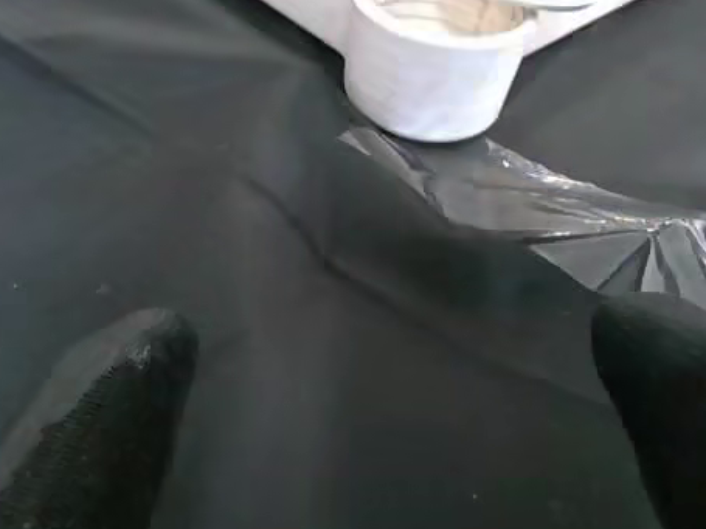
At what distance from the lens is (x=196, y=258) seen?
14.9cm

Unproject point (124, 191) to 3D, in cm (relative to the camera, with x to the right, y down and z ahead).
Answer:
(-5.8, -1.9, 16.1)

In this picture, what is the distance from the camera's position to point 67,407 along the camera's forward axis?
69 millimetres

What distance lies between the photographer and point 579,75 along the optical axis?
0.23 meters

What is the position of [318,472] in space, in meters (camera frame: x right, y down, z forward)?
(-0.006, 0.038, 0.115)

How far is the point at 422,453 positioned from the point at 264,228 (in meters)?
0.07

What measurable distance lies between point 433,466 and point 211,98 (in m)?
0.13

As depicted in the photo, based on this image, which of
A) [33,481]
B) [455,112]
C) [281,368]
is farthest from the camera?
[455,112]

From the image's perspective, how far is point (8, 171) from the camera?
0.525ft

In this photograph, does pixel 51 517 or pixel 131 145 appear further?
pixel 131 145

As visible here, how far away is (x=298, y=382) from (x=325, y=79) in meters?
0.11

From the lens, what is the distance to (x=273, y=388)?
128 millimetres

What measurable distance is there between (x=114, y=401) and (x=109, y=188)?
9.8 centimetres

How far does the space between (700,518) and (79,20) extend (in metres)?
0.22

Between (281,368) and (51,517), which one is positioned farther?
(281,368)

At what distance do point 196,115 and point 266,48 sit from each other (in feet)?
0.14

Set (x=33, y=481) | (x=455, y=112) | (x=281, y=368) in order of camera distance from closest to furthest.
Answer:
(x=33, y=481), (x=281, y=368), (x=455, y=112)

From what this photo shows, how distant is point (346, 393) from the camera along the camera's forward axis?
0.13 meters

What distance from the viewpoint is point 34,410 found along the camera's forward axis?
68 mm

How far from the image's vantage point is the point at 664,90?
0.24 meters

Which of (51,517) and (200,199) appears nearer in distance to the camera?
(51,517)

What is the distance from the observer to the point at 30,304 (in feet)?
0.43

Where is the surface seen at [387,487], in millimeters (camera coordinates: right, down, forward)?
(6, 40, 112)
